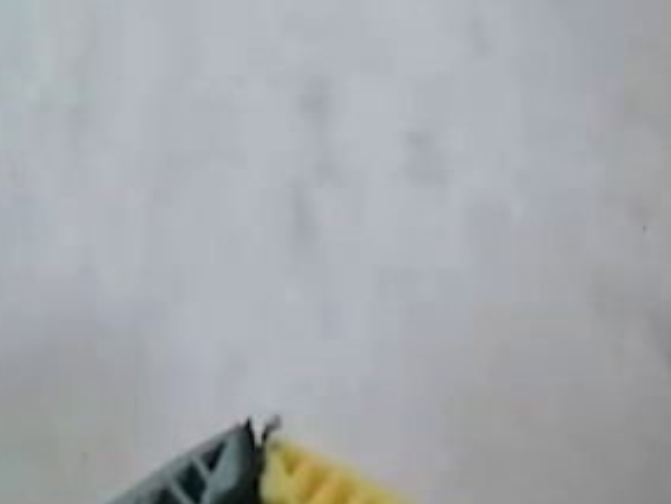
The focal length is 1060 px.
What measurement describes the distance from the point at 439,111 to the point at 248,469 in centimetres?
9.6

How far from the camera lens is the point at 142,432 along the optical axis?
7.12 inches

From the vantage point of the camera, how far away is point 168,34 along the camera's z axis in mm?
211

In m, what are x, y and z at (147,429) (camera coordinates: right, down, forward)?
(-0.032, 0.030, 0.181)

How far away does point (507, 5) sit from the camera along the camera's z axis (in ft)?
0.68

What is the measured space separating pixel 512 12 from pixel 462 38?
1.1cm

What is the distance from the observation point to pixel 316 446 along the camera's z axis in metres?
0.18

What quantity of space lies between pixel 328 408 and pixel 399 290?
0.97 inches

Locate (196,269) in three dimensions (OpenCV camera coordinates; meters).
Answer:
(-0.025, 0.003, 0.192)

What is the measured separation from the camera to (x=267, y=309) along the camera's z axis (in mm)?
188

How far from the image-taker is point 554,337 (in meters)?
0.18

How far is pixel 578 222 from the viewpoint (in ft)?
0.63

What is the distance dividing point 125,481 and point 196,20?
0.300 ft

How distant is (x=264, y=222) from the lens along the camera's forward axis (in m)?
0.19

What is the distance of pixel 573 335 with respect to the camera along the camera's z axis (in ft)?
0.61

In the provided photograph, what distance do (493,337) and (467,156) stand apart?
0.115ft

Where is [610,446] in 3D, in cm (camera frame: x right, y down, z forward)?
(4.6, 3.3, 17.9)
